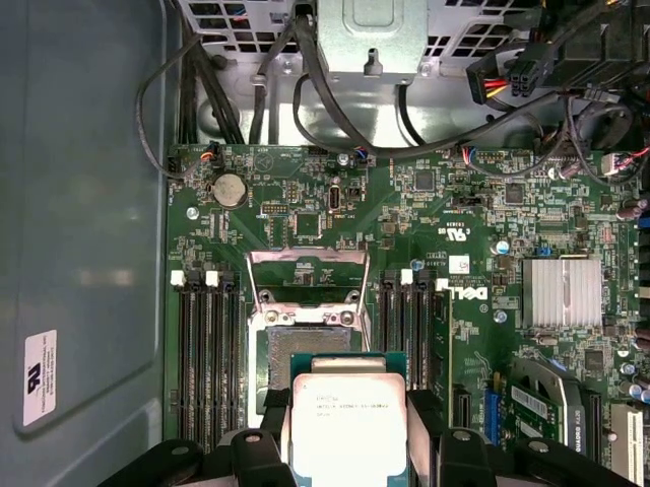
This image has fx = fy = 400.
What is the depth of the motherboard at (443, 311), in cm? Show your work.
True size ~ 29.8 cm
Endpoints: (167, 294), (636, 324)
Apparent size = sqrt((636 - 167)**2 + (324 - 294)**2) = 470 px
Distance from the camera = focal length * true size / apparent size = 400 * 29.8 / 470 = 25.4 cm
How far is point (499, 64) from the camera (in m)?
0.26
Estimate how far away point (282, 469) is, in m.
0.09
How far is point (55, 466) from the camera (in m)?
0.15
